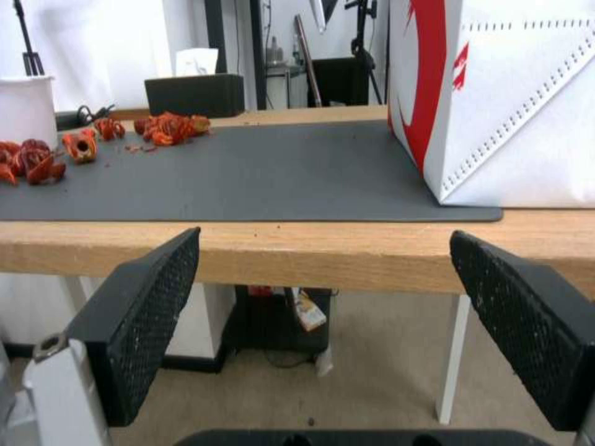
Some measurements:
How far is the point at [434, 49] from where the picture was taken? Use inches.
9.3 inches

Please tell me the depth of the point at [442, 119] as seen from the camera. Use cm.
22.5 centimetres

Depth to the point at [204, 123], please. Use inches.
21.7 inches

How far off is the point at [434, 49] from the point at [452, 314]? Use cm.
79.9 centimetres

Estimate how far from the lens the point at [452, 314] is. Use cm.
88.7 centimetres

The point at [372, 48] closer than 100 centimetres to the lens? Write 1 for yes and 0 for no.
0

